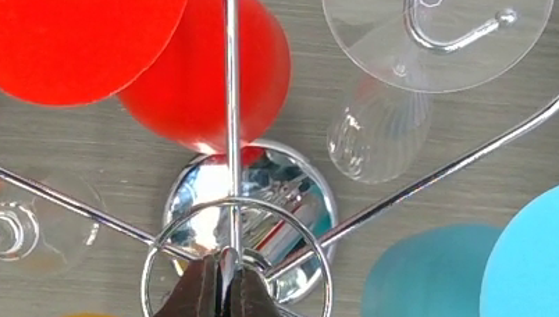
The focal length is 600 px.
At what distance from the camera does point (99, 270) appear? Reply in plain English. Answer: Approximately 0.511 m.
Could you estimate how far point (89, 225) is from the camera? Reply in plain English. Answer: Its depth is about 0.516 m.
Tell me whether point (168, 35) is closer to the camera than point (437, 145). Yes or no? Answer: Yes
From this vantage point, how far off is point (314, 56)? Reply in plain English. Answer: 0.564 m.
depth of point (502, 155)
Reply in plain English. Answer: It's roughly 0.570 m from the lens.
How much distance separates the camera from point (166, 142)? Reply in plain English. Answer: Maybe 0.537 m.
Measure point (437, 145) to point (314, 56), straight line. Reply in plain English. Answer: Straight line: 0.139 m.
